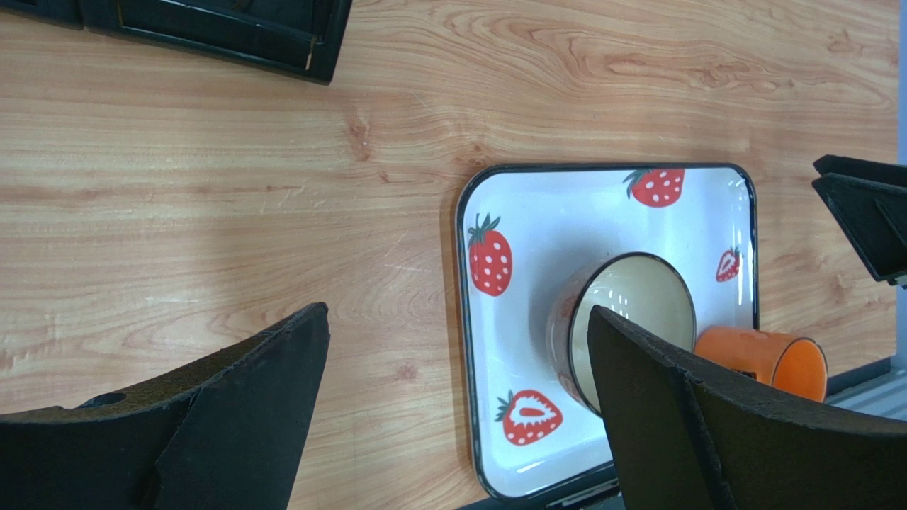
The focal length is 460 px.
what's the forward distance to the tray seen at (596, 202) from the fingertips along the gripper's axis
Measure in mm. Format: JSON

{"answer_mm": 218}

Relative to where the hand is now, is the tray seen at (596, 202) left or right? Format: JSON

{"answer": "right"}

